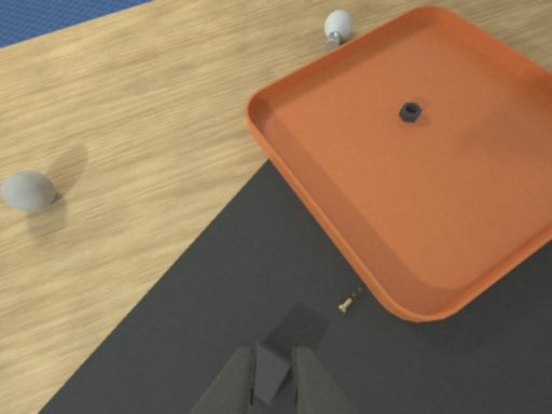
Question: depth from camera for the nut at (412, 109)
[A] 19.9 inches
[B] 49.6 inches
[C] 12.6 inches
[D] 31.4 inches
Answer: C

Question: Range to the bolt at (349, 301)?
[A] 13.5 inches
[B] 9.6 inches
Answer: B

Question: Please report the distance between the lens and the bulb at (337, 28).
[A] 24.2 inches
[B] 8.2 inches
[C] 4.8 inches
[D] 14.1 inches
Answer: D

Question: What's the distance from my viewpoint to the ball at (28, 191)?
[A] 18.0 inches
[B] 28.9 inches
[C] 11.2 inches
[D] 46.4 inches
Answer: C

Question: How far would I have to move to get from the bolt at (349, 301) to the block at (270, 372) in a straight line?
[A] 5.3 inches
[B] 3.4 inches
Answer: B

Question: Which one is deeper in the image, the block at (270, 372) or the tray at (425, 173)?
[A] the tray
[B] the block
Answer: A

